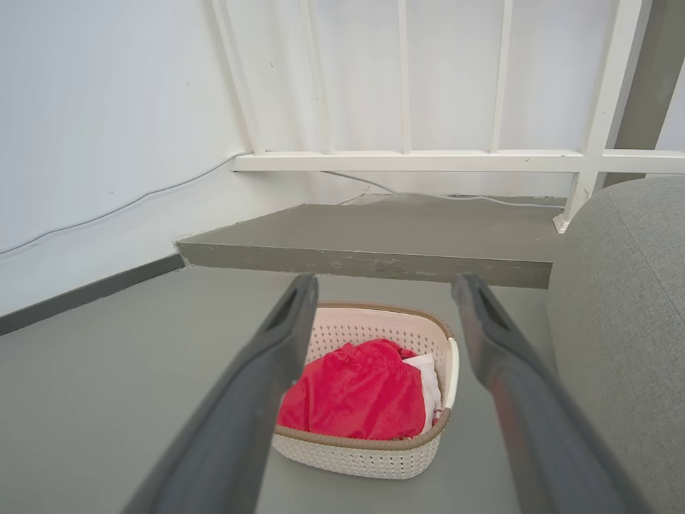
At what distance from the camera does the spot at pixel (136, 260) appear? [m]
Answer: 0.964 metres.
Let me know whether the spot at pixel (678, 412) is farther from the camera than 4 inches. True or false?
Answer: True.
